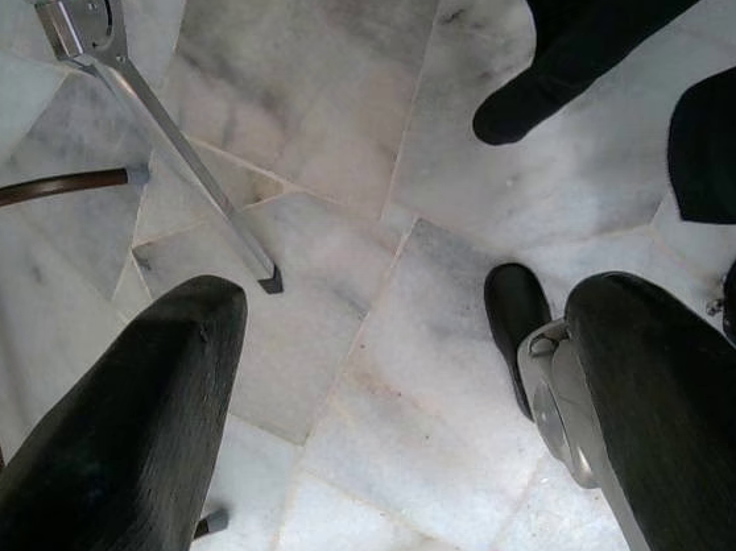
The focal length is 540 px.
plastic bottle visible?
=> No
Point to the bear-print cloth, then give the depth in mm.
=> No bear-print cloth in view, so I can't say.
In this picture, how far from the camera is the marble floor at (344, 215), in mm?
=> The camera is 648 mm from the marble floor at (344, 215).
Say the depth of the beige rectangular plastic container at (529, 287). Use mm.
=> I can't see the beige rectangular plastic container here.
